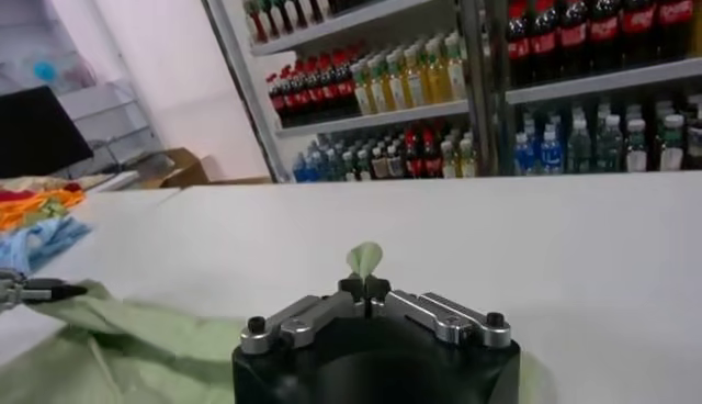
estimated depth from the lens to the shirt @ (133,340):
43 cm
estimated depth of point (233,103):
251 cm
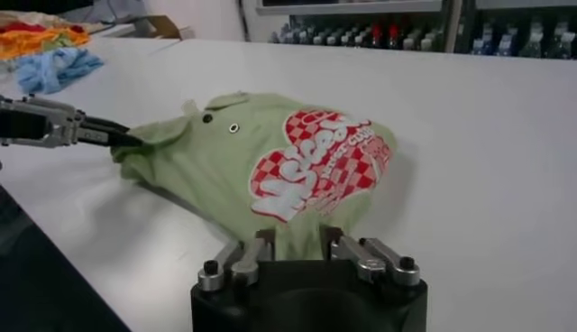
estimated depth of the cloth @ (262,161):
32 cm
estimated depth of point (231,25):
243 cm
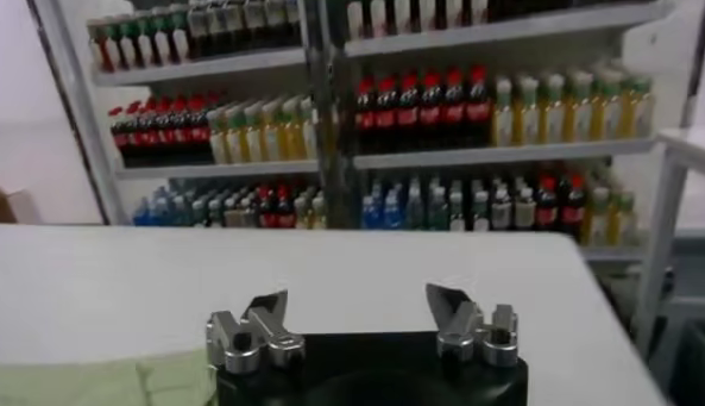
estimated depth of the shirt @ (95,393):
35 cm
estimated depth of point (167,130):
146 cm
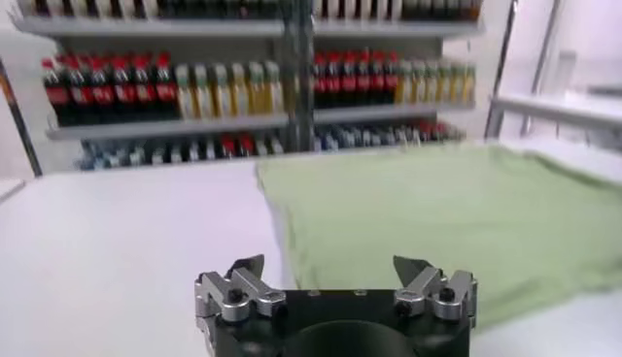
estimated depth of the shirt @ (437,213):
40 cm
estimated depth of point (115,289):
30 cm
